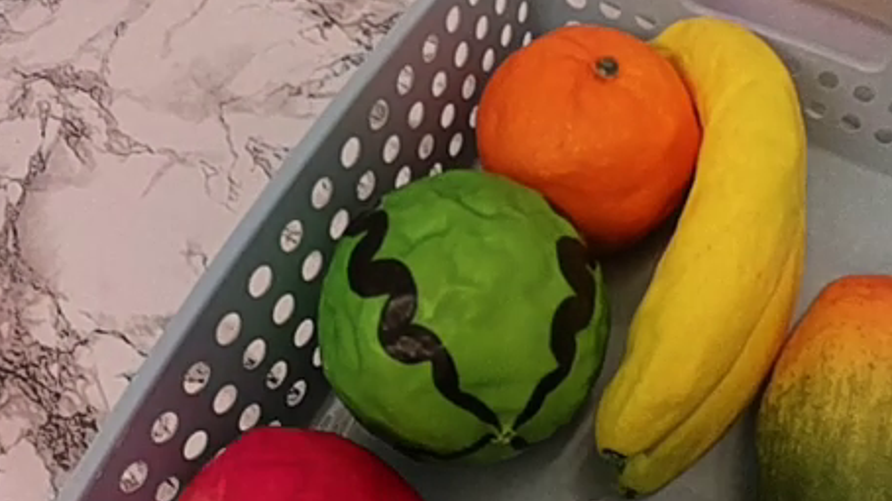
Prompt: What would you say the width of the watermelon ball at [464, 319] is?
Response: 7 centimetres.

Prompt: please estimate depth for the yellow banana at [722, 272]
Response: 16 centimetres.

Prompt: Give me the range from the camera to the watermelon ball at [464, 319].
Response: 15 centimetres.

